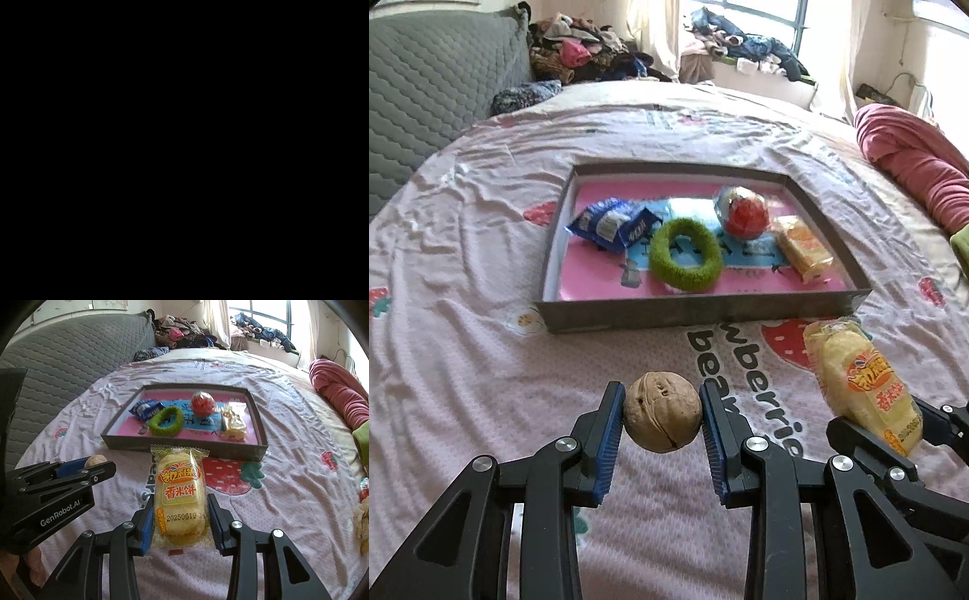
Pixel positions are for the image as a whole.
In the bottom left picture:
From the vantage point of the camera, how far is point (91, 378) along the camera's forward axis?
603mm

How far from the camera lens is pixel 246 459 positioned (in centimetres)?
21.4

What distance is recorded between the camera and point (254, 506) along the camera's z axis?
0.160 metres

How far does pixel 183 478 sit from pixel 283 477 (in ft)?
0.569

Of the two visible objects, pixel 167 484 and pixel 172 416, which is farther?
pixel 172 416

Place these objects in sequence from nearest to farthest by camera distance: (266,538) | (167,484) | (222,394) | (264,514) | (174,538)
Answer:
(266,538)
(174,538)
(167,484)
(264,514)
(222,394)

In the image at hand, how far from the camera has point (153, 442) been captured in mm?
228

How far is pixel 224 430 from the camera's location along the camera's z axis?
240 mm

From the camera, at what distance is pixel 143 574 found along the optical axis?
11.3cm

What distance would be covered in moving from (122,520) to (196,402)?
0.234m

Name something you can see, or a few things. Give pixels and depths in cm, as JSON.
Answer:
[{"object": "box", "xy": [230, 449], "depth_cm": 20.7}, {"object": "walnut", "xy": [95, 459], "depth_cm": 13.8}, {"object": "rice cracker pack", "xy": [181, 501], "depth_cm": 9.7}]

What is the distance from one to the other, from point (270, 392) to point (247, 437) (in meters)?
0.269

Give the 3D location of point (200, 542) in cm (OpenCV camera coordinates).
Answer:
(1.2, 5.7, 8.7)

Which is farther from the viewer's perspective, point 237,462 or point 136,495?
point 237,462

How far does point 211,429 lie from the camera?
0.266 meters

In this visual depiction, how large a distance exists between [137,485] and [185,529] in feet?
0.449

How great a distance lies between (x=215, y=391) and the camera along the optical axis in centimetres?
35.2

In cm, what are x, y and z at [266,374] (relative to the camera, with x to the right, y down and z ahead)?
(38.8, -40.1, 48.1)
